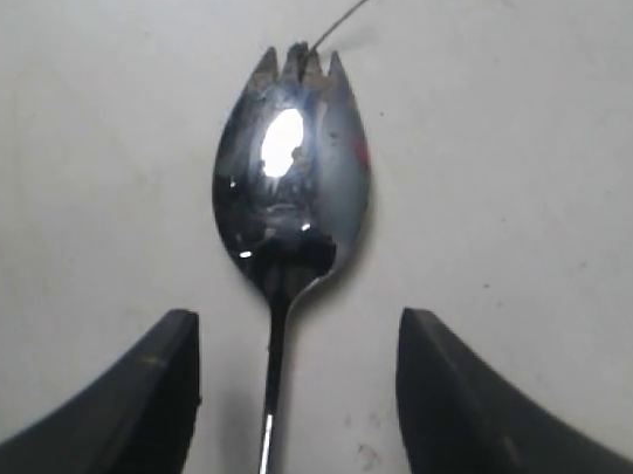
silver spoon in frame:
1.
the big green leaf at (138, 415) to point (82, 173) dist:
Big green leaf not found.
